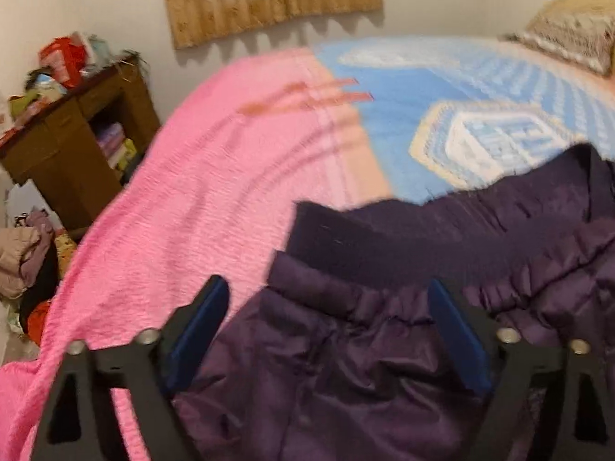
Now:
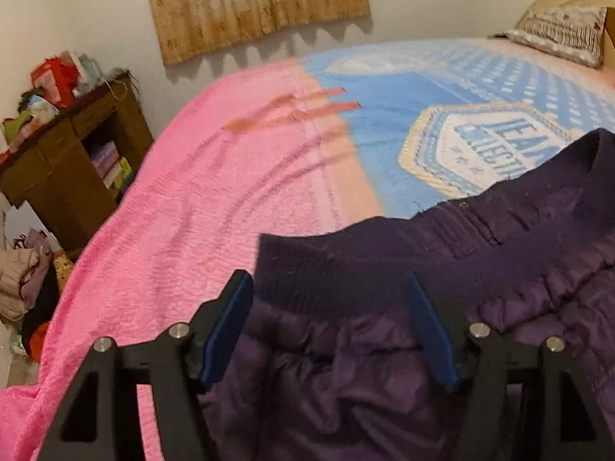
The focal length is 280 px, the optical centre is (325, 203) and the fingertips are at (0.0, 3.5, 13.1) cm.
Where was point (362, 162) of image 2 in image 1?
[374, 149]
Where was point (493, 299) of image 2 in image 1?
[502, 279]
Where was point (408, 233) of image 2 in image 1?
[421, 217]
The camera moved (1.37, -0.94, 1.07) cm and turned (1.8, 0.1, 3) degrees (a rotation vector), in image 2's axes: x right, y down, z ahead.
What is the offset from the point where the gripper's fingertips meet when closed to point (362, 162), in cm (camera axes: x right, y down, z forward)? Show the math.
Match in image 1: (374, 149)
Lens distortion: small
With the camera's turn undone = (374, 149) rotated by (-1.8, -0.1, -3) degrees = (371, 156)
Parallax in x = 371 − 362 = 9 px, too small to triangulate
Depth ≈ 36.6 cm
Right of the camera ≈ 4.9 cm
Down from the camera ≈ -5.5 cm
Offset = (right, down, depth) − fingertips = (4.9, -5.5, 36.6) − (0.0, 3.5, 13.1) = (4.9, -9.0, 23.5) cm
Would closing now pinch that exact spot? no
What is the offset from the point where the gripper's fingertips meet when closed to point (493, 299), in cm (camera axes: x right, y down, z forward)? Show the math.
Match in image 1: (502, 279)
Lens distortion: too large to triangulate
Depth ≈ 15.3 cm
Right of the camera ≈ 11.1 cm
Down from the camera ≈ 6.4 cm
Offset = (right, down, depth) − fingertips = (11.1, 6.4, 15.3) − (0.0, 3.5, 13.1) = (11.1, 2.9, 2.2) cm
Would closing now pinch that exact spot? no
